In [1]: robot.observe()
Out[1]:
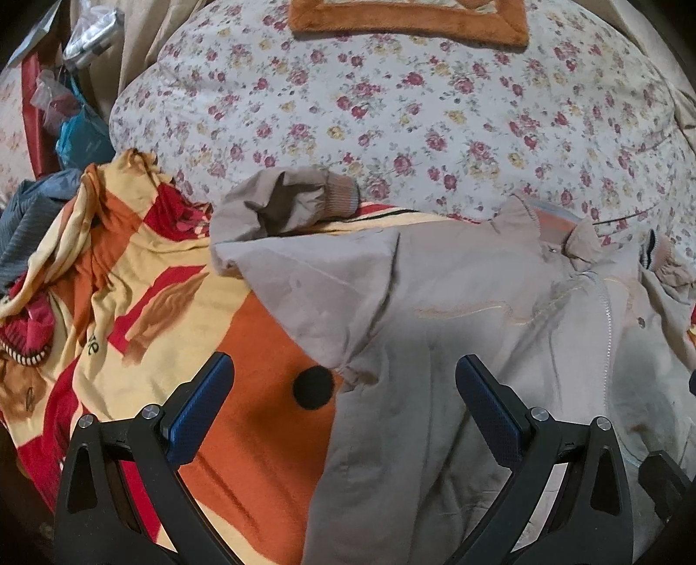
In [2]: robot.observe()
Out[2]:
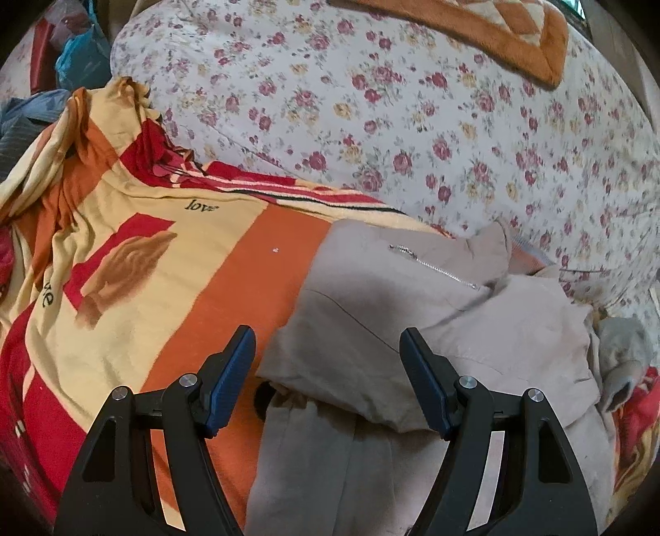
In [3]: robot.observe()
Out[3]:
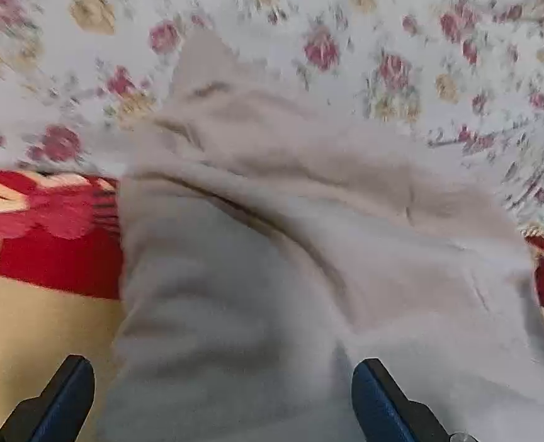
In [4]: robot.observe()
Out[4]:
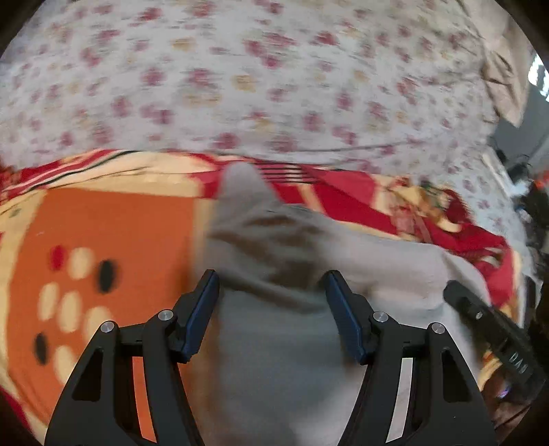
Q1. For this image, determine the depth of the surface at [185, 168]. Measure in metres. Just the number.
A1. 0.250

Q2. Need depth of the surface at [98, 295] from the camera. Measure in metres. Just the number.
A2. 0.136

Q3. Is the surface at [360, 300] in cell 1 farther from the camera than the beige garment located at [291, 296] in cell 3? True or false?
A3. True

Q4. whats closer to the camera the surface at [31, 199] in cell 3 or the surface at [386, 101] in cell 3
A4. surface at [31, 199] in cell 3

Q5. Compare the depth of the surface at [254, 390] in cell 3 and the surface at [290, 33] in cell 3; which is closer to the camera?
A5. surface at [254, 390] in cell 3

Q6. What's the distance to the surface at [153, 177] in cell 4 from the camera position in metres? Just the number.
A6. 0.234

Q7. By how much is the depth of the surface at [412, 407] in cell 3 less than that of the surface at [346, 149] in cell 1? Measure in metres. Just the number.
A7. 0.255

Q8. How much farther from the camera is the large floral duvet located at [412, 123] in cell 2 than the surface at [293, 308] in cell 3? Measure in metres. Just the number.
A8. 0.155

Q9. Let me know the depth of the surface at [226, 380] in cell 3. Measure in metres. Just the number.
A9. 0.108

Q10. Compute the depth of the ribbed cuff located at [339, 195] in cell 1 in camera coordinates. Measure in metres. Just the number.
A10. 0.321

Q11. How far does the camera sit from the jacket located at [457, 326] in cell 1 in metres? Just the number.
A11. 0.175

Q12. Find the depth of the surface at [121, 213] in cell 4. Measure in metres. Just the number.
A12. 0.193

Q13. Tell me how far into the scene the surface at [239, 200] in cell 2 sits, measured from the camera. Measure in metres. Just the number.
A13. 0.298

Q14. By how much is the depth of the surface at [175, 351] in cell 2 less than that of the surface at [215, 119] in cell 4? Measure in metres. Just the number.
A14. 0.081

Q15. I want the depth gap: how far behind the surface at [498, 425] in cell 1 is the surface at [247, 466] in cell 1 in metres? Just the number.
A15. 0.060

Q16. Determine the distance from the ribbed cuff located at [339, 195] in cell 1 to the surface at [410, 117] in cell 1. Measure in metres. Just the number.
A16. 0.159

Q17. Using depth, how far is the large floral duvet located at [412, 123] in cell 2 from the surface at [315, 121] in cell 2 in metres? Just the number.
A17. 0.130

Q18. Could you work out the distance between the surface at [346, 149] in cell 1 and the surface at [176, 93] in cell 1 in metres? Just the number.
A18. 0.418

